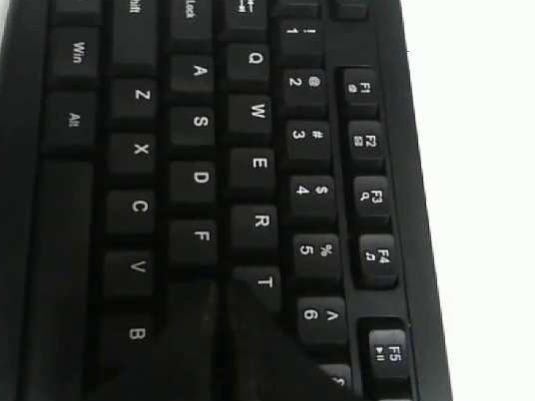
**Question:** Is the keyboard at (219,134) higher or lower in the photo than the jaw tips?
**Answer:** higher

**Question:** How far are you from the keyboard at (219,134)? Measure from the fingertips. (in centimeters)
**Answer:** 6.8 centimeters

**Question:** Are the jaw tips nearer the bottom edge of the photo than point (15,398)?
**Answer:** no

